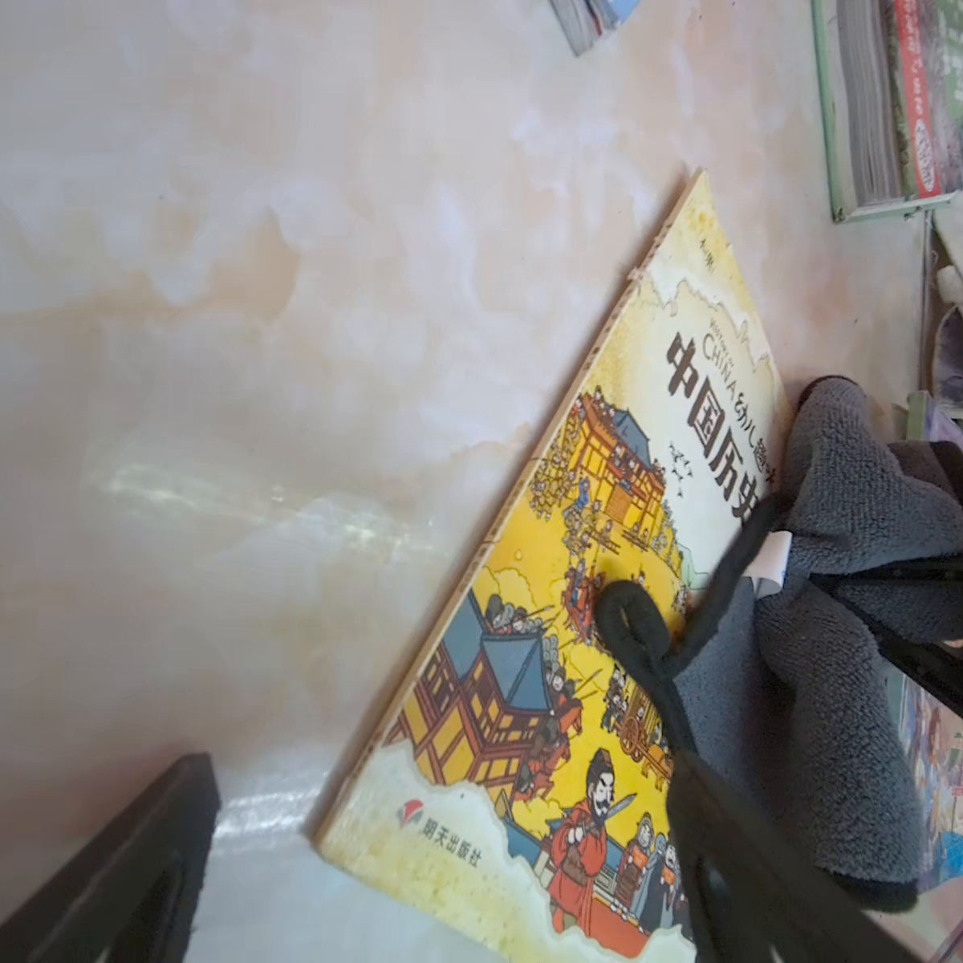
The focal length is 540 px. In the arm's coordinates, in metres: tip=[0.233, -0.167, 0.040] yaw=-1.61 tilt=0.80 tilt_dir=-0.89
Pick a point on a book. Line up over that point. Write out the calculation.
Book: at (495, 814)
Going straight down, the gripper lands at: (361, 722)
Gap right in the picture ≈ 0.040 m
Gap up in the picture ≈ -0.031 m
Picture right, in the arm's axes = (cos(yaw), sin(yaw)) = (cos(-1.61), sin(-1.61)) = (-0.039, -0.999)
Picture up, in the arm's axes = (-sin(yaw), cos(yaw)) = (0.999, -0.039)
Move = gap right × picture right + gap up × picture up = 0.040 × (-0.039, -0.999) + (-0.031) × (0.999, -0.039) = (-0.033, -0.039) m
Target = tip + move = (0.233, -0.167) + (-0.033, -0.039) = (0.200, -0.206) m
Length of the move = √((-0.033)² + (-0.039)²) = 0.051 m
Lined up to begin with (within 0.02 m)? 0.051 ≥ 0.02, so no
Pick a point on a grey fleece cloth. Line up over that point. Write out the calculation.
Grey fleece cloth: at (795, 727)
Going straight down, the gripper lands at: (361, 722)
Gap right in the picture ≈ 0.161 m
Gap up in the picture ≈ -0.033 m
Picture right, in the arm's axes = (cos(yaw), sin(yaw)) = (cos(-1.61), sin(-1.61)) = (-0.039, -0.999)
Picture up, in the arm's axes = (-sin(yaw), cos(yaw)) = (0.999, -0.039)
Move = gap right × picture right + gap up × picture up = 0.161 × (-0.039, -0.999) + (-0.033) × (0.999, -0.039) = (-0.039, -0.160) m
Target = tip + move = (0.233, -0.167) + (-0.039, -0.160) = (0.194, -0.327) m
Length of the move = √((-0.039)² + (-0.160)²) = 0.165 m
Lined up to begin with (within 0.02 m)? 0.165 ≥ 0.02, so no
